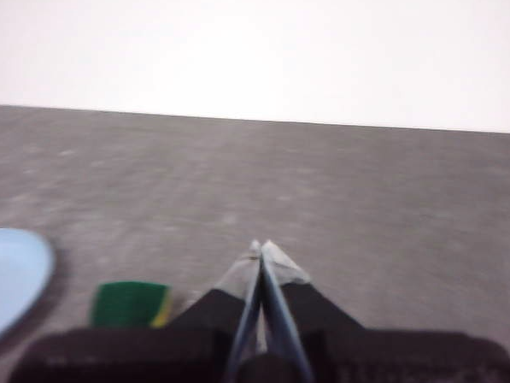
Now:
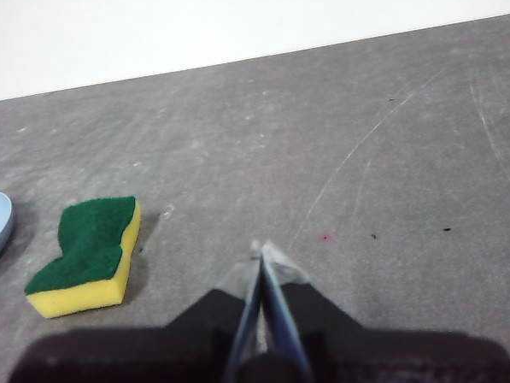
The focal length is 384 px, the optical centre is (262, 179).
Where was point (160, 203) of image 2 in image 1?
[187, 286]
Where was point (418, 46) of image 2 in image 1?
[460, 152]
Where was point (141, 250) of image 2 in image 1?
hidden
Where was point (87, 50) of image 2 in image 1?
[140, 82]
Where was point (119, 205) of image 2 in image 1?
[152, 294]
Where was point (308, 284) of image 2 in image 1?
on the gripper
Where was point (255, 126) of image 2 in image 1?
[290, 213]
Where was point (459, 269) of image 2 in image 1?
out of view
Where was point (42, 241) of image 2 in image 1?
[72, 303]
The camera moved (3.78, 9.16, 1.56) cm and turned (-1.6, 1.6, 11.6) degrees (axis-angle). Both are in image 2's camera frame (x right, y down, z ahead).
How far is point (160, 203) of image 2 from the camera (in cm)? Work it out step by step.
In image 1: (187, 286)
Lens distortion: small
With the camera's turn undone = (187, 286) rotated by (1.6, -1.6, -11.6) degrees = (198, 289)
Parallax in y = 289 - 203 = 86 px
Pixels from centre = 289 - 179 = 110 px
Depth = (focal length · move down - pixels from centre · move ahead) / parallax = (384 · 9.16 - 110 · 1.56) / 86 = (3517.44 - 171.6) / 86 = 3345.84 / 86 = 38.9 cm
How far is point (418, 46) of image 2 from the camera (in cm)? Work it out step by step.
In image 1: (460, 152)
Lens distortion: small
With the camera's turn undone = (460, 152) rotated by (1.6, -1.6, -11.6) degrees = (437, 104)
Parallax in y = 104 - 46 = 58 px
Pixels from centre = 104 - 179 = -75 px
Depth = (focal length · move down - pixels from centre · move ahead) / parallax = (384 · 9.16 - (-75) · 1.56) / 58 = (3517.44 - (-117)) / 58 = 3634.44 / 58 = 62.7 cm
